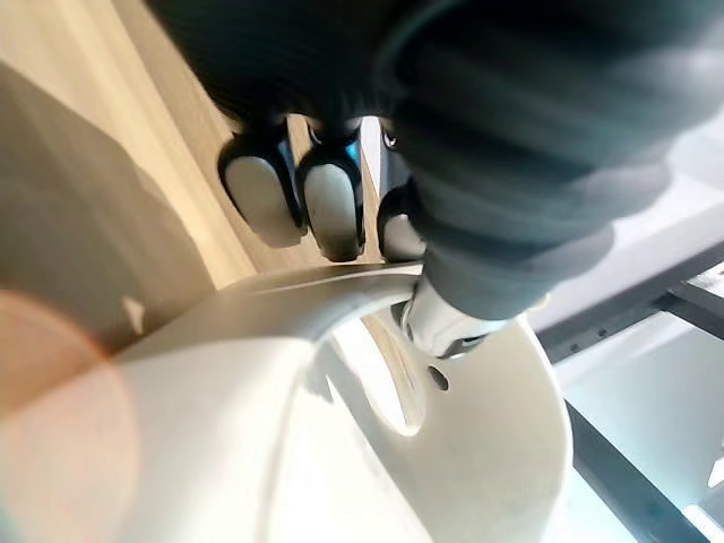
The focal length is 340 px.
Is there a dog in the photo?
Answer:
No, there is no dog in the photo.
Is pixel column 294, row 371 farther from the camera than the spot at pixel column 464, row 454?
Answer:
no
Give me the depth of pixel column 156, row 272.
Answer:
Roughly 103 millimetres.
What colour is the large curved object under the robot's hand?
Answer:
It is white or cream.
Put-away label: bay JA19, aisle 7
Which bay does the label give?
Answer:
Bay JA19
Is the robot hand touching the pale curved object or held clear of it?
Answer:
The hand is touching the pale curved object, with its thumb at the opening.
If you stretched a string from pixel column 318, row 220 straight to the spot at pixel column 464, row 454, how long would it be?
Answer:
roughly 119 millimetres
